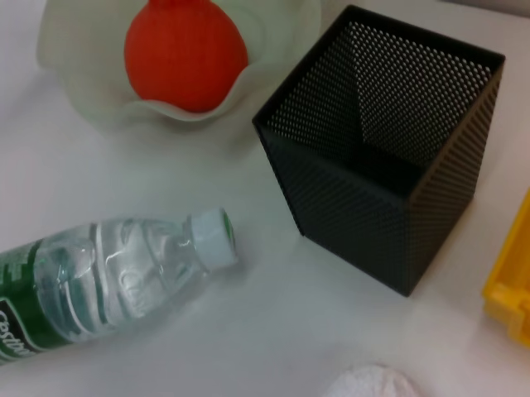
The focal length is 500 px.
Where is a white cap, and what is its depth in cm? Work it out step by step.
Position in the image: (212, 231)
Endpoints: (207, 212), (221, 268)
Apparent size = sqrt((221 - 207)^2 + (268 - 212)^2) = 58 px
Physical size ≈ 3.2 cm
Depth = focal length * physical size / apparent size = 500 * 3.2 / 58 = 27.6 cm
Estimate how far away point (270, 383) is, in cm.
25.7
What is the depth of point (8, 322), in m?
0.254
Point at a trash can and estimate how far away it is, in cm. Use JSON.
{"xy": [374, 130], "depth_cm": 29.2}
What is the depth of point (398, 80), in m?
0.245
